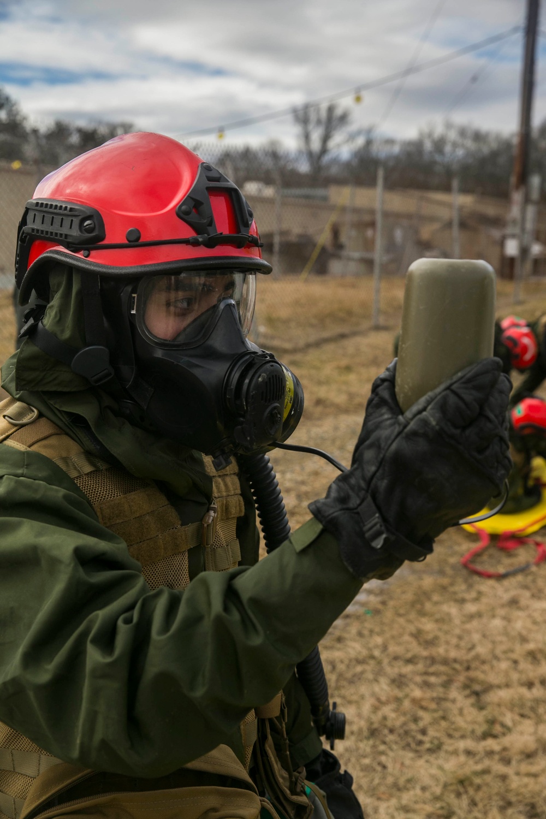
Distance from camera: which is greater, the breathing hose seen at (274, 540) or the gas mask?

The breathing hose

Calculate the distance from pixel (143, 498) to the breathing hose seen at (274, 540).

Approx. 31.4 cm

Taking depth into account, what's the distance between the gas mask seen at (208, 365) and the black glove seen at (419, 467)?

Approx. 29.7 cm

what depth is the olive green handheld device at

Approx. 96.0 cm

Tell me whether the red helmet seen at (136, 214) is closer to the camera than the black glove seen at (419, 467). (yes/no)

No

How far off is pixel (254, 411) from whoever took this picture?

Approx. 113.4 cm

